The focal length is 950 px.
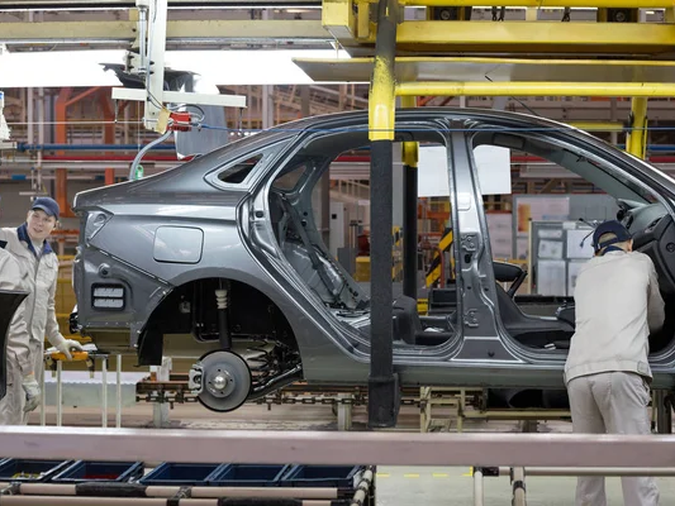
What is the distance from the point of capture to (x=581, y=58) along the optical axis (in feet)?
16.7

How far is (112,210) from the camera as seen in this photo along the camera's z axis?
15.6 ft

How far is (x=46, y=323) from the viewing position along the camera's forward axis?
5917mm

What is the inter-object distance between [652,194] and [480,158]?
362 cm

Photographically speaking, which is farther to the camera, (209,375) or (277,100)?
(277,100)

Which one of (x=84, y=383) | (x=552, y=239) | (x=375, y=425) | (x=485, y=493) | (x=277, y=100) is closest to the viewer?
(x=375, y=425)

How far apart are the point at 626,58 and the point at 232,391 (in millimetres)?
2705

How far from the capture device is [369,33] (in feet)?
15.5

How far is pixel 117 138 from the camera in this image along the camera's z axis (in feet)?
67.3

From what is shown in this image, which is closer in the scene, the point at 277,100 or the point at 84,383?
the point at 84,383

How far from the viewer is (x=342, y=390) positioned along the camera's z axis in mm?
9211

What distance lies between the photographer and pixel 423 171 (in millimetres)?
8652

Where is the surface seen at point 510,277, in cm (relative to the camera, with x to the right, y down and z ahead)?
(110, 16, 601)

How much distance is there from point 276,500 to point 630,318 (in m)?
2.01

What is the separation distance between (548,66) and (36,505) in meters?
3.12

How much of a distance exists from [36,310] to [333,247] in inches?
420

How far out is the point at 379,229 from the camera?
428 cm

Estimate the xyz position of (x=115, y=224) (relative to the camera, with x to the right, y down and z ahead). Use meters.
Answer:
(-1.11, -0.14, 4.72)

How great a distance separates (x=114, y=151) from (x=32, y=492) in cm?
1433

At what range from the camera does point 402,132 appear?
4791 millimetres

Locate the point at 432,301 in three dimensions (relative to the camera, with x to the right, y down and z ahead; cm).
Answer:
(68, 35, 677)

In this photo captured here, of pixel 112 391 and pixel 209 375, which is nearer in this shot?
pixel 209 375

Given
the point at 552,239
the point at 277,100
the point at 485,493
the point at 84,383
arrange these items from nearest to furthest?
the point at 485,493 → the point at 84,383 → the point at 552,239 → the point at 277,100
